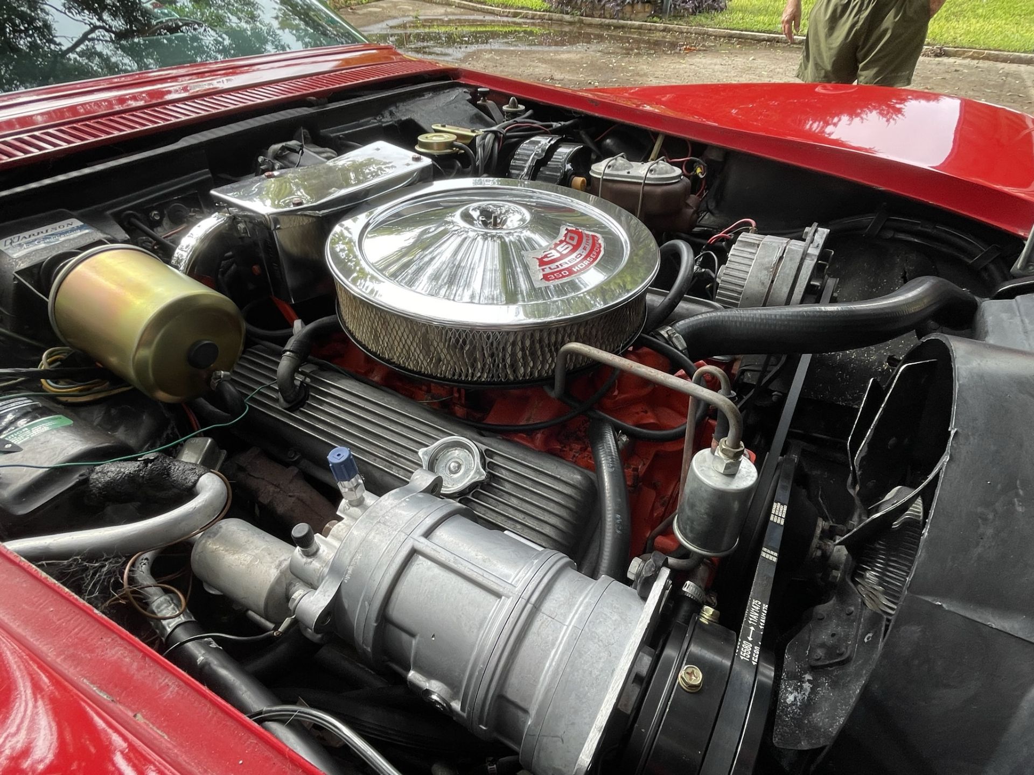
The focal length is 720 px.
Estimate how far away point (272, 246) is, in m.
0.857
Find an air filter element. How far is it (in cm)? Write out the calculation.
Location: (491, 277)
Opposite edges: (339, 283), (656, 271)
Apparent size = √((656 − 339)² + (283 − 271)²) = 317 px
True size ≈ 33.3 cm
Depth = focal length × true size ÷ apparent size = 720 × 33.3 ÷ 317 = 75.6 cm
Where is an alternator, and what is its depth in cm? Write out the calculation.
Location: (769, 269)
Opposite edges: (714, 296), (828, 234)
Apparent size = √((828 − 714)² + (296 − 234)²) = 130 px
True size ≈ 16.2 cm
Depth = focal length × true size ÷ apparent size = 720 × 16.2 ÷ 130 = 89.7 cm
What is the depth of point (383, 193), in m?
0.916
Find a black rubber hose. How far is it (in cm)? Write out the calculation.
Location: (827, 323)
Opposite edges: (685, 339), (976, 302)
Apparent size = √((976 − 685)² + (339 − 302)²) = 293 px
True size ≈ 32.5 cm
Depth = focal length × true size ÷ apparent size = 720 × 32.5 ÷ 293 = 79.9 cm
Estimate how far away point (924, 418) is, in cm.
72.2
